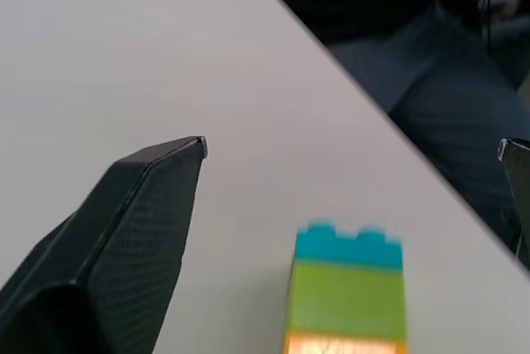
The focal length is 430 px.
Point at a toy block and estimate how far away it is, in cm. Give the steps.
Location: (345, 318)
Endpoints: (290, 295), (404, 306)
Apparent size = √((404 - 290)² + (306 - 295)²) = 115 px
Real size ≈ 3.1 cm
Distance from the camera = focal length · real size / apparent size = 430 · 3.1 / 115 = 11.6 cm
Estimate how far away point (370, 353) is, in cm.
10.8
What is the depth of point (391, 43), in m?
0.80
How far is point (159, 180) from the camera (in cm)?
7.6
